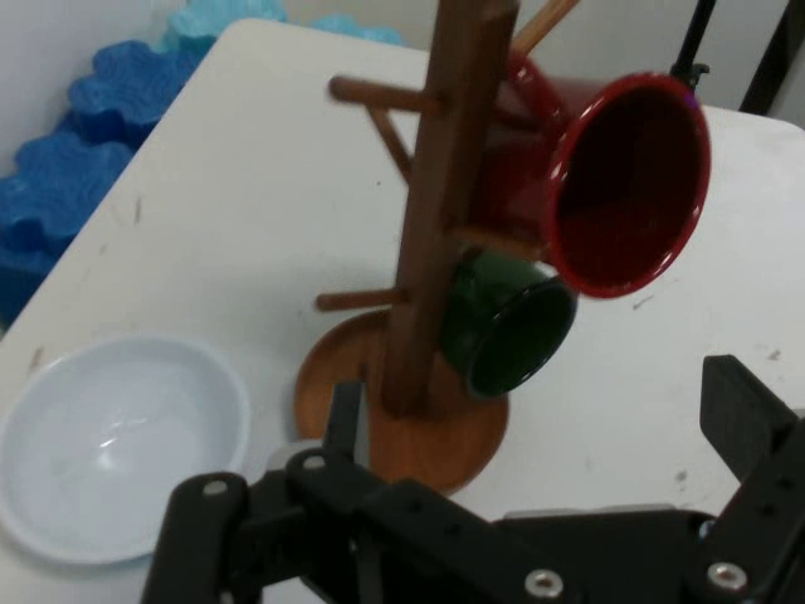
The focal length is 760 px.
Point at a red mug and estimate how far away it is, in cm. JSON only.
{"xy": [605, 185], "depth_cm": 39.6}
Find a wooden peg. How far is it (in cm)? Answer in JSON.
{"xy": [544, 22], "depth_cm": 31.9}
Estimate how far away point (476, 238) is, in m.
0.346
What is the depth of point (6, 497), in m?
0.417
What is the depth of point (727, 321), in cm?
58.4
